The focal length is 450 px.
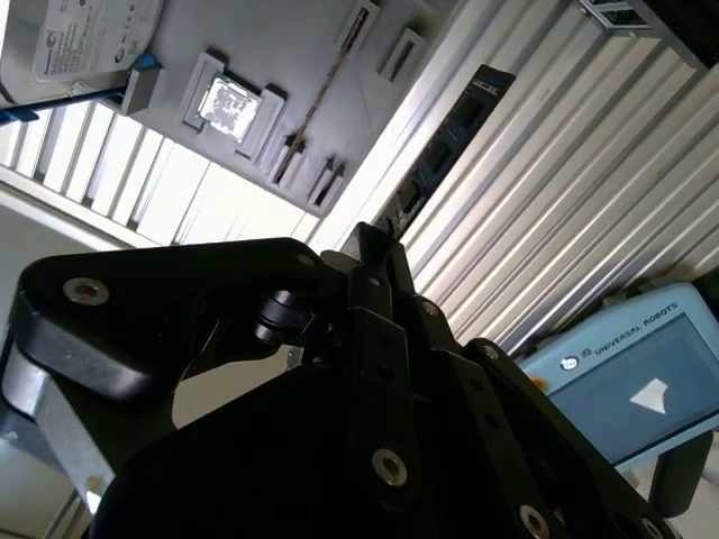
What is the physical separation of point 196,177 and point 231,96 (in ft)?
0.263

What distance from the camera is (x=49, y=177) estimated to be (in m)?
0.363

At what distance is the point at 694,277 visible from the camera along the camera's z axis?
41.6 cm

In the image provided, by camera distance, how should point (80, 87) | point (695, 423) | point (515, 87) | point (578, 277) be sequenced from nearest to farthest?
1. point (80, 87)
2. point (515, 87)
3. point (578, 277)
4. point (695, 423)

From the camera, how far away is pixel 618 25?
28.9 cm

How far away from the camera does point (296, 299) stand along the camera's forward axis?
105mm

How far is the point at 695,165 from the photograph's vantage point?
0.366 meters

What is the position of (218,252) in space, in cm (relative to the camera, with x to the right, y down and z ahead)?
(-3.0, -0.4, 9.6)

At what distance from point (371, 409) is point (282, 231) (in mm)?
328

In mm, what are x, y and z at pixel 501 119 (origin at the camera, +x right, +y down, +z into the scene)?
(111, -116, 343)

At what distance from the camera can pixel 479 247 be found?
39.4 cm

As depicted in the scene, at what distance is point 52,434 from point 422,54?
320 millimetres

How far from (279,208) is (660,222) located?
333 millimetres

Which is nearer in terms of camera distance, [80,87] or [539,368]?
[80,87]

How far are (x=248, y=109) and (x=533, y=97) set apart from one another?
0.213m

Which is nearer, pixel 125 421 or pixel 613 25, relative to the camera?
pixel 125 421

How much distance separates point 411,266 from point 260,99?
189mm

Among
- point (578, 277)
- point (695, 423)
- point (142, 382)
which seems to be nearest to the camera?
point (142, 382)

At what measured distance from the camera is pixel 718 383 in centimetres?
43.4

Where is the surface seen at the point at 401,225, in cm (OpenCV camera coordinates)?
(1.5, -1.5, 15.2)

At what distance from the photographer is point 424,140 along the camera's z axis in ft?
1.149

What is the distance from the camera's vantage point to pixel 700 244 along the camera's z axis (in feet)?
1.307

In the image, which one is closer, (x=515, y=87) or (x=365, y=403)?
(x=365, y=403)
